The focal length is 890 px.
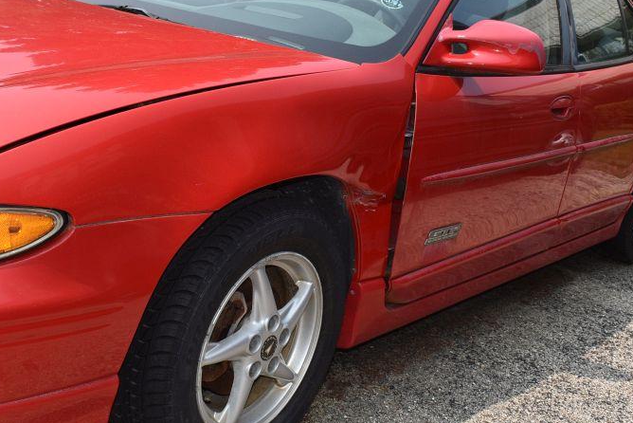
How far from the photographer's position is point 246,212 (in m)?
2.16

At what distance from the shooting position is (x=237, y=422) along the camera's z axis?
2393 mm

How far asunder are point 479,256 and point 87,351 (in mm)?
1661

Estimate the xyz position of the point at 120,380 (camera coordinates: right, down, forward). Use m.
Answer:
(-0.45, 0.38, 2.04)

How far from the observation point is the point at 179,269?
2020 millimetres

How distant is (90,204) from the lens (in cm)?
179

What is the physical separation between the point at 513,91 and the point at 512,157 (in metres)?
0.23

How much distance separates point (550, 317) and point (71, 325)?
270 cm

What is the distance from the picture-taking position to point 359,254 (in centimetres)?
257

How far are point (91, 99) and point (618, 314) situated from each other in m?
3.06

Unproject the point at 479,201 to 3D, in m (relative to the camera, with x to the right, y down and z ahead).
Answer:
(0.54, -0.03, 2.99)

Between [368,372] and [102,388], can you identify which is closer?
[102,388]

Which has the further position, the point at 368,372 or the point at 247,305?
the point at 368,372

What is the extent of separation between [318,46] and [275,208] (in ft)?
2.04

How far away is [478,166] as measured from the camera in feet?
9.49

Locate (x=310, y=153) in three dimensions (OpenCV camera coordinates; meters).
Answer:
(-0.02, -0.15, 2.26)

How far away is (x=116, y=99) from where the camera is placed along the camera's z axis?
1921mm

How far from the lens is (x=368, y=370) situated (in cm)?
318

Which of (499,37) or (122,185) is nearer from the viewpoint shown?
(122,185)

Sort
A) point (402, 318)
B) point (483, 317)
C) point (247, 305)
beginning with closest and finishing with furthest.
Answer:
point (247, 305) → point (402, 318) → point (483, 317)

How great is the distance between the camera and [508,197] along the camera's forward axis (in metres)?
3.16

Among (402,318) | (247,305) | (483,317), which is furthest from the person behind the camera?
(483,317)

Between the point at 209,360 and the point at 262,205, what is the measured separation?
40 cm
